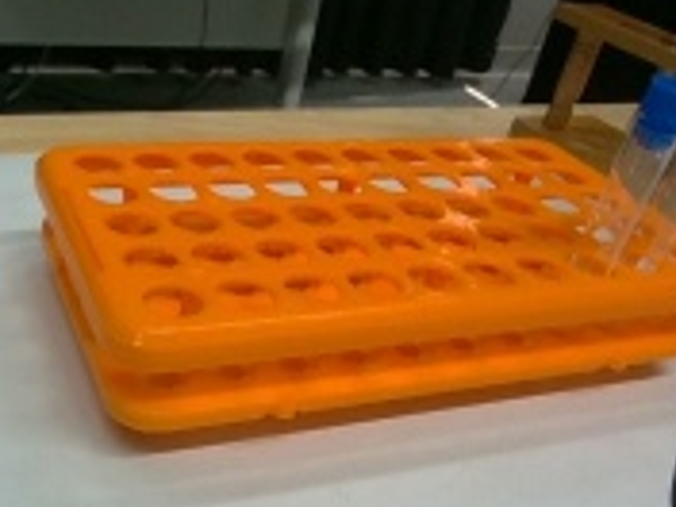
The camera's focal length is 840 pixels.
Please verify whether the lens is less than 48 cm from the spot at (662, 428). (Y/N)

Y

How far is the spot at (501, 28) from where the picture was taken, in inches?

around 112.9 in

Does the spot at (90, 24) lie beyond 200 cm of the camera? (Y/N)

N

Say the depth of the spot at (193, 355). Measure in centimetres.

around 23.1 cm

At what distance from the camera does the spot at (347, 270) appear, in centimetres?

around 27.6 cm

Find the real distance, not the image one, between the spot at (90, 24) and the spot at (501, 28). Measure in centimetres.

around 154.7 cm

